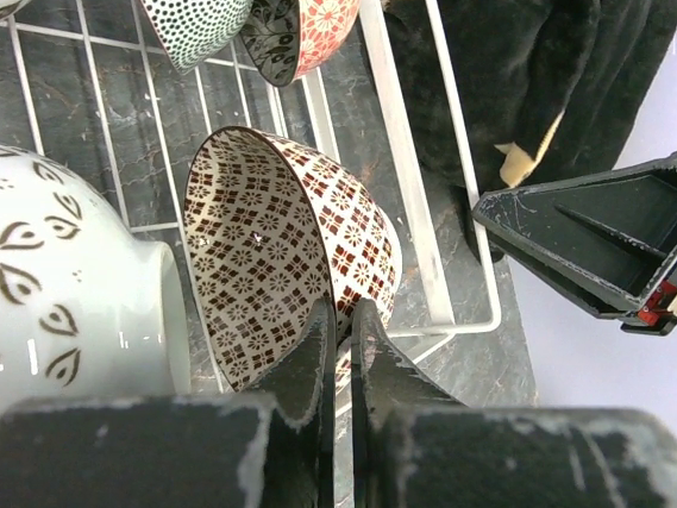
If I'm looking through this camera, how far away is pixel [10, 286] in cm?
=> The depth is 8.7 centimetres.
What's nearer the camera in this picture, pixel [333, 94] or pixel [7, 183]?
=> Should be pixel [7, 183].
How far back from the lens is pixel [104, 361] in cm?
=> Roughly 9.9 centimetres from the viewpoint.
